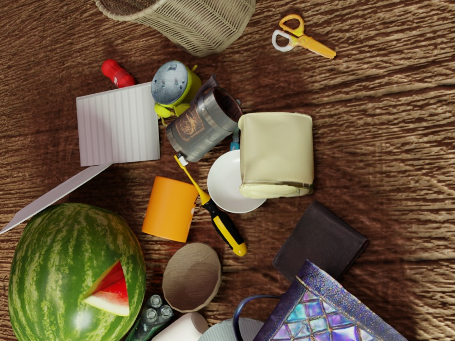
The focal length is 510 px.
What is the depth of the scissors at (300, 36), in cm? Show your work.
Edges: (287, 15), (331, 59)
Physical span parallel to the image plane ≈ 9.8 cm
Span in pixels = √((331 - 287)² + (59 - 15)²) = 62 px
Depth = focal length · physical span / span in pixels = 510 · 9.8 / 62 = 80.6 cm
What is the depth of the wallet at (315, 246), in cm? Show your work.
Edges: (339, 218), (290, 282)
Physical span parallel to the image plane ≈ 11.5 cm
Span in pixels = √((339 - 290)² + (282 - 218)²) = 81 px
Depth = focal length · physical span / span in pixels = 510 · 11.5 / 81 = 72.4 cm
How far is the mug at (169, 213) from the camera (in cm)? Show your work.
Edges: (177, 180), (162, 238)
Physical span parallel to the image plane ≈ 10.3 cm
Span in pixels = √((177 - 162)² + (238 - 180)²) = 60 px
Depth = focal length · physical span / span in pixels = 510 · 10.3 / 60 = 87.5 cm
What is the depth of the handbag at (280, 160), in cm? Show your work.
Edges: (276, 112), (276, 198)
Physical span parallel to the image plane ≈ 12.8 cm
Span in pixels = 198 - 112 = 86 px
Depth = focal length · physical span / span in pixels = 510 · 12.8 / 86 = 75.9 cm
